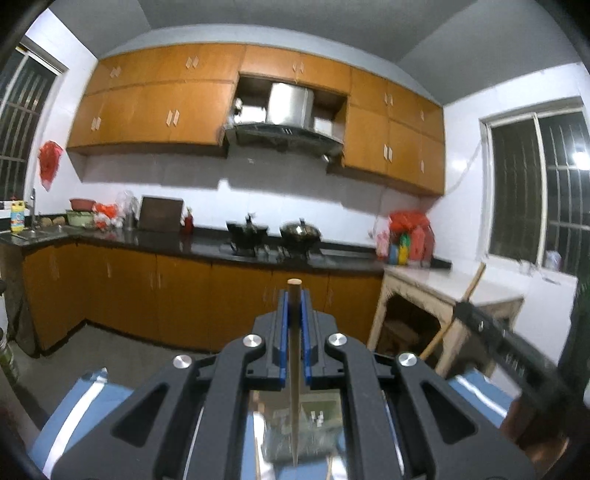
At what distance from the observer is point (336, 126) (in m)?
1.82

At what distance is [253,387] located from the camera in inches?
2.61

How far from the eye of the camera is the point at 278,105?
1.54m

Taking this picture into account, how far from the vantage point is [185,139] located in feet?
4.57

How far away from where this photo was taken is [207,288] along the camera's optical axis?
1.35 m

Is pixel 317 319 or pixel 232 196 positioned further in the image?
pixel 232 196

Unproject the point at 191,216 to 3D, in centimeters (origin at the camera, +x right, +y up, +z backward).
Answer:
(-87.1, 20.3, -177.9)

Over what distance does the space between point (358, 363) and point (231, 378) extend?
42mm

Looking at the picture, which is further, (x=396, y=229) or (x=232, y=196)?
(x=396, y=229)

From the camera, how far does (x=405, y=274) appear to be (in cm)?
132.8

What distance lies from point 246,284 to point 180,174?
3.847ft

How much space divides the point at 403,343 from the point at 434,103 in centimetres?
231.9

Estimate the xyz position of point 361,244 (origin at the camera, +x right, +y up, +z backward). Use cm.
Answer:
(65.6, -3.7, -213.9)

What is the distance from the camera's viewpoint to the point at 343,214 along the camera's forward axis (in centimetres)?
207.0

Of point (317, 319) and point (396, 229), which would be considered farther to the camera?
point (396, 229)

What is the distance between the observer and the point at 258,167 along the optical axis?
188.4 centimetres

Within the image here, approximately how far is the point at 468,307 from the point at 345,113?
1.85 m
